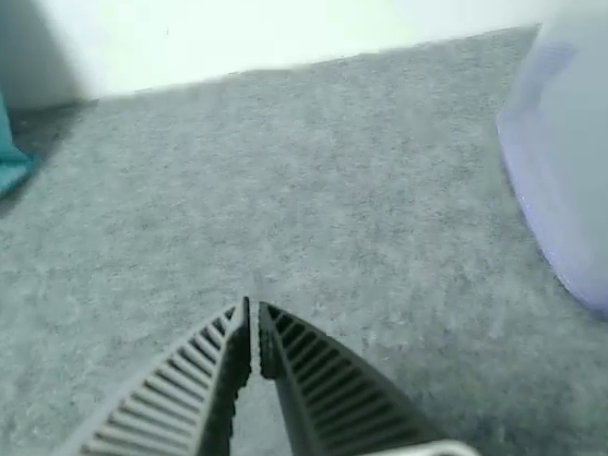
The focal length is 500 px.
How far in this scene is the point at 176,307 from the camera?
25.9 centimetres

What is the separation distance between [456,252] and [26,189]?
10.93 inches

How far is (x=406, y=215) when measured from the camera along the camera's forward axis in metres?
0.284

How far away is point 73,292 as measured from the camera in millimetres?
272

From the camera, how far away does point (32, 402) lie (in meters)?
0.233

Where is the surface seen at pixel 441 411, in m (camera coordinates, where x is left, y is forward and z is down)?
(-0.058, 0.215, 0.078)

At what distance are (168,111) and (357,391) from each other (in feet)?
0.996

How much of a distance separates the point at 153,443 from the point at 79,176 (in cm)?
29.1

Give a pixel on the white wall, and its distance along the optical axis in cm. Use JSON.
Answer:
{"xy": [271, 13], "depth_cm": 37.4}

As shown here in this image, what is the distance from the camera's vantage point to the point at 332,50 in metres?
0.393

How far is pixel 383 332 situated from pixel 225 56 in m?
0.258

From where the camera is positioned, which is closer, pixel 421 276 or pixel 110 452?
pixel 110 452

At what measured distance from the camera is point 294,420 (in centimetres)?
9.7

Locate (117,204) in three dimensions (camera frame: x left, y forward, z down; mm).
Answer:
(119, 312, -15)

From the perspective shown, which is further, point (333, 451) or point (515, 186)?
point (515, 186)

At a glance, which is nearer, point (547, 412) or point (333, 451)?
point (333, 451)

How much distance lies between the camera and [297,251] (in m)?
0.276

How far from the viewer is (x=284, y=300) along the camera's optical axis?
0.839 ft
